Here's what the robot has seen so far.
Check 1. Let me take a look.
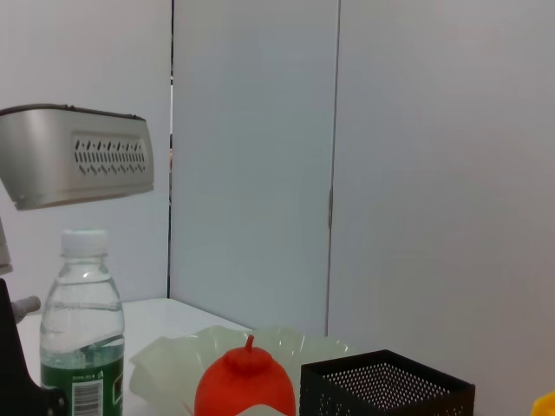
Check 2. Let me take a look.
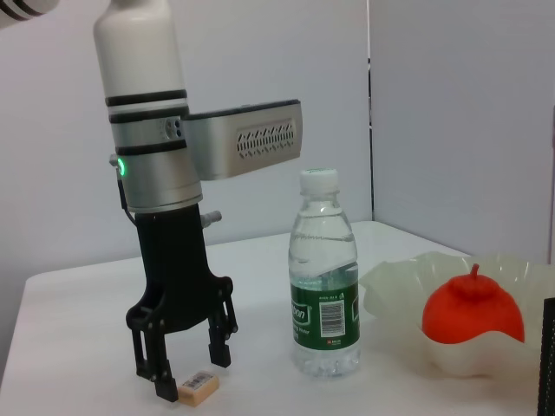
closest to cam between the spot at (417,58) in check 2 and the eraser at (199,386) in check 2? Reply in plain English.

The eraser at (199,386) in check 2, by the look of it.

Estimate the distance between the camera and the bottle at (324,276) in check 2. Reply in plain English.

Around 431 millimeters.

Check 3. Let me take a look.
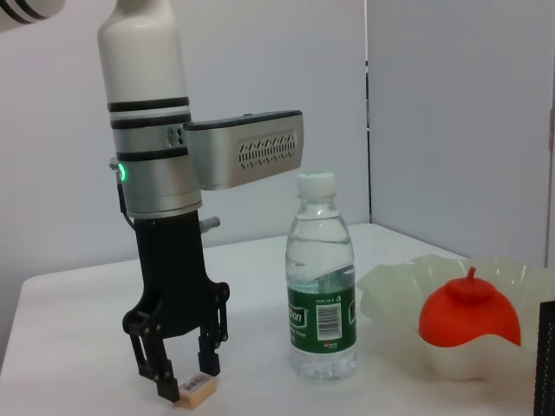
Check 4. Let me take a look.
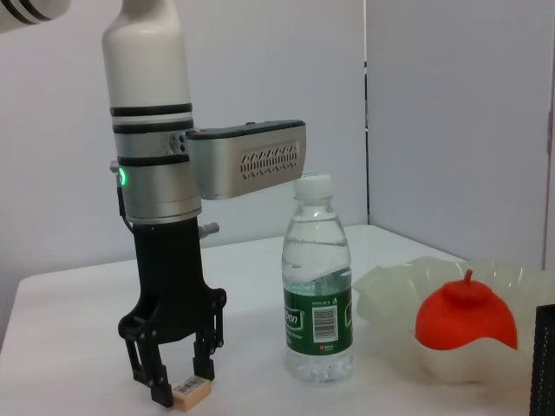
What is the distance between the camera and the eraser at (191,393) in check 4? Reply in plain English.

Its depth is about 430 millimeters.

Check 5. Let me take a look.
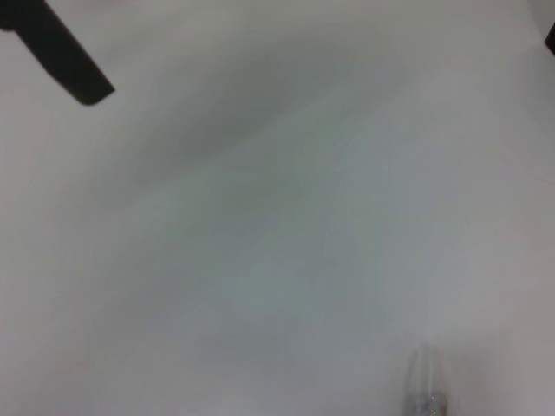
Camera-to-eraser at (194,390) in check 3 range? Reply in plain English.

That's 432 millimeters.

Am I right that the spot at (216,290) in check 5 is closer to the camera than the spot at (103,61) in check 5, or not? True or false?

True.

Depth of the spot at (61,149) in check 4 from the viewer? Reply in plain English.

801 millimeters, roughly.

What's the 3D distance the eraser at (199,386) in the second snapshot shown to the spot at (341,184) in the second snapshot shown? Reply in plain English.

The distance is about 598 millimeters.

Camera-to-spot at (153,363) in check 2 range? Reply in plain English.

The depth is 401 millimeters.

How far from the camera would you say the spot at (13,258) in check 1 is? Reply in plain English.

Approximately 799 millimeters.

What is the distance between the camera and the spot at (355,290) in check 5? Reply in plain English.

About 218 millimeters from the camera.

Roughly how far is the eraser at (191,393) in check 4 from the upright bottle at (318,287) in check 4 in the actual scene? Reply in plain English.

Somewhere around 134 millimeters.

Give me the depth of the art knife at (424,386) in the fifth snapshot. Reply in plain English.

202 millimeters, roughly.

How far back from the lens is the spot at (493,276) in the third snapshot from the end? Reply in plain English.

570 millimeters, roughly.

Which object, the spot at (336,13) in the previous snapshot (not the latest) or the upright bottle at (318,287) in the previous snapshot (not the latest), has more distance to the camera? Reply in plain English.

The spot at (336,13) in the previous snapshot (not the latest), I'd say.

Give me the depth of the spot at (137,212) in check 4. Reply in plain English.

About 371 millimeters.

